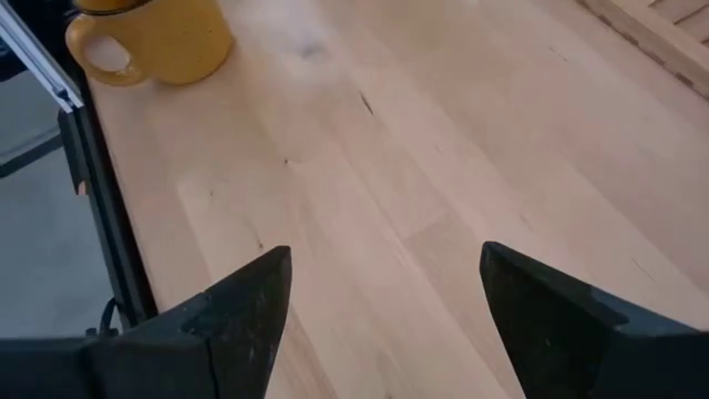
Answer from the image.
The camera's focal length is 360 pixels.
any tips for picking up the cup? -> keep it upright, grip gently
From the camera's point of view, is point 437,266 or point 571,286 farther away? -> point 437,266
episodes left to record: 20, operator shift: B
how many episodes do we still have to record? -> There are 20 episodes left to record.
Estimate how far from the lens point 331,216 is. (Unit: centimetres) Number only. -> 28.7
distance camera the amber mug near 154,39
(Unit: centimetres) Number only. -> 31.0
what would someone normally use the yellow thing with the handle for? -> It's normally used for drinking hot drinks like coffee or tea.
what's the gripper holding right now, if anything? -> nothing, it's empty
